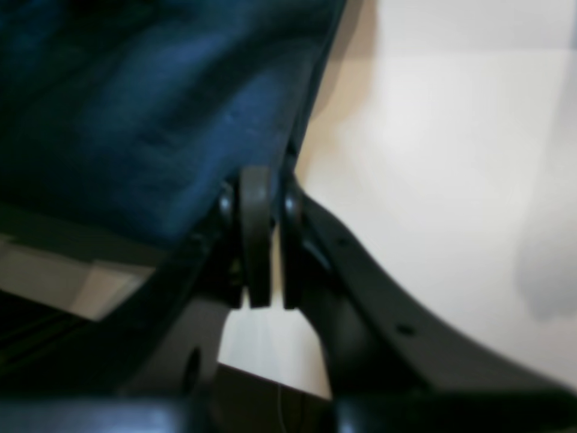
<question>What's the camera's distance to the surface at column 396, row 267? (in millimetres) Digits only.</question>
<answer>206</answer>
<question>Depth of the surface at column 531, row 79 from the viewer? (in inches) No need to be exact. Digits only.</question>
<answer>9</answer>
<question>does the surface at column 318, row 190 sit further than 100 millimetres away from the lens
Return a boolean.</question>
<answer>true</answer>
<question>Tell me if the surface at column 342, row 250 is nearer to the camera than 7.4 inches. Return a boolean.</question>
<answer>true</answer>
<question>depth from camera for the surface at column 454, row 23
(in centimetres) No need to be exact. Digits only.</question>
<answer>23</answer>
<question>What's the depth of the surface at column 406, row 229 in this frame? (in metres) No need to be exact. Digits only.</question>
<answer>0.21</answer>
